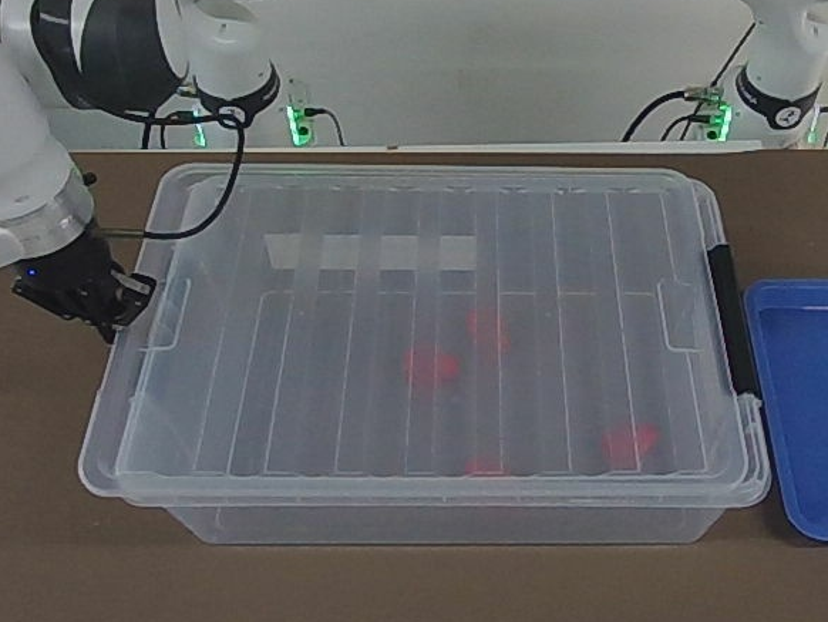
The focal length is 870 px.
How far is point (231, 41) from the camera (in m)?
1.20
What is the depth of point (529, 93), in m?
1.95
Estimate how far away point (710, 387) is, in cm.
83.1
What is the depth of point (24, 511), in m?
0.92
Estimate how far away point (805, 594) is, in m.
0.89
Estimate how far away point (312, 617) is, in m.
0.86
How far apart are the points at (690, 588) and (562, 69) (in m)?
1.31
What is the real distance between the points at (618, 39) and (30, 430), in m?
1.36
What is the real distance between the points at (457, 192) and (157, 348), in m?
0.35
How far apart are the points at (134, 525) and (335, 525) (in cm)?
20.9
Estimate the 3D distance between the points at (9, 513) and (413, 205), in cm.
53.6
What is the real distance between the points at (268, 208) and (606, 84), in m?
1.18
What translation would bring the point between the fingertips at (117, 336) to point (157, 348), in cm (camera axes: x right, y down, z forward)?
4.4, 1.1, -1.2
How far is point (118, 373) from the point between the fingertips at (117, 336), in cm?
5.4
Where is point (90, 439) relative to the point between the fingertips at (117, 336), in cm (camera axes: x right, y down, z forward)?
1.3, 8.9, -8.1
